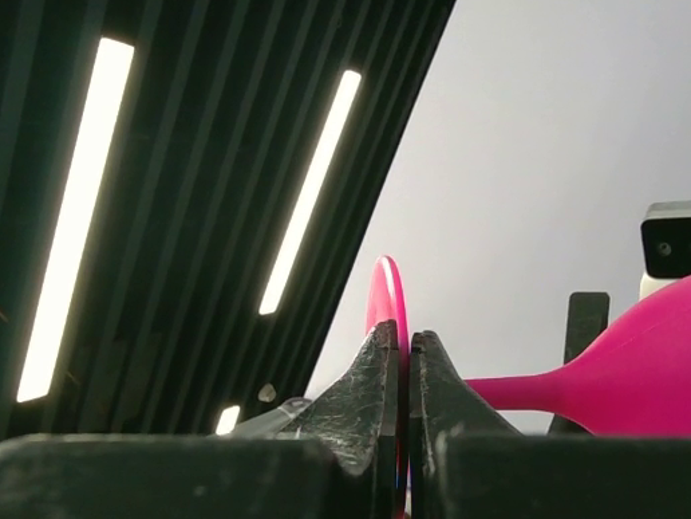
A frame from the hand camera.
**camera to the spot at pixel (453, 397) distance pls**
About 93 mm

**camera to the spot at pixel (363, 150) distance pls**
About 2651 mm

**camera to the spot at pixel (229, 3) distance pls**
About 1847 mm

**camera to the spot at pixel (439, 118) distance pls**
About 821 mm

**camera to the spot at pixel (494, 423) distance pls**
About 83 mm

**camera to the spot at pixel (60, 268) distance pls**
About 1783 mm

